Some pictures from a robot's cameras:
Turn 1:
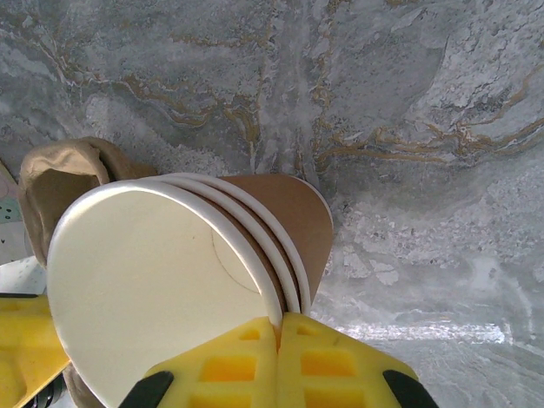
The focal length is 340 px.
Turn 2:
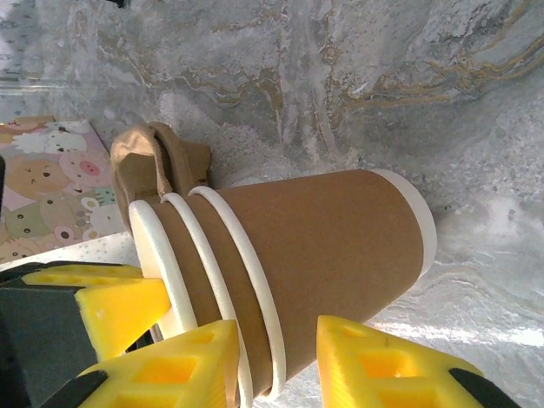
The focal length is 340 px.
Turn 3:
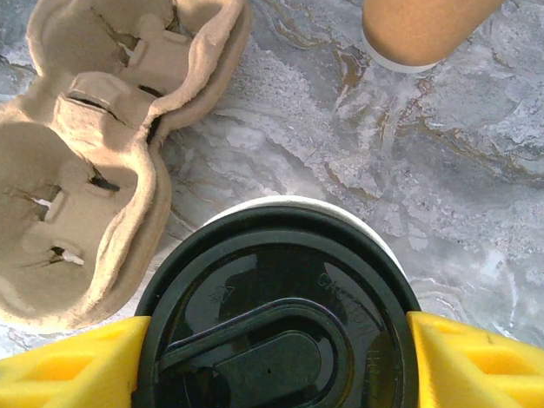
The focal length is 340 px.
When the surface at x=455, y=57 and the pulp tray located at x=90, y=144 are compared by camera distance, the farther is the surface at x=455, y=57.
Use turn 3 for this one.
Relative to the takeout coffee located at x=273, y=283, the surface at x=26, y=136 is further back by nine centimetres.
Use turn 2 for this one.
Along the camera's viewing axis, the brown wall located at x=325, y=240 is twelve centimetres out.
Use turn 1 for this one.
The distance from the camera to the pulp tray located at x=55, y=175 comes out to twenty-five centimetres.
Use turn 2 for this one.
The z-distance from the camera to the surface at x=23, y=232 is thirty-three centimetres.
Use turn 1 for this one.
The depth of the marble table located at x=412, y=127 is seventeen centimetres.
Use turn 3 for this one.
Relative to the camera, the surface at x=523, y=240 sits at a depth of twenty centimetres.
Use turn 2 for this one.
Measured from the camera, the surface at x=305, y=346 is twelve centimetres away.
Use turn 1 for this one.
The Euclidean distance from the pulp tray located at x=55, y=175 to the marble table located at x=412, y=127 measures twenty-four centimetres.
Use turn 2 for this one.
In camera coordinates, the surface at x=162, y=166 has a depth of twenty-four centimetres.
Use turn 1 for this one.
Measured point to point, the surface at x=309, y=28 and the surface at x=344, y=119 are five centimetres apart.
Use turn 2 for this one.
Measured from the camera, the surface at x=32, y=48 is sixty-three centimetres away.
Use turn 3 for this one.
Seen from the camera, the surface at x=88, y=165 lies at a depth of twenty centimetres.
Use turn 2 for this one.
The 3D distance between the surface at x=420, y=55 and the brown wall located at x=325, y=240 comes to ten centimetres.
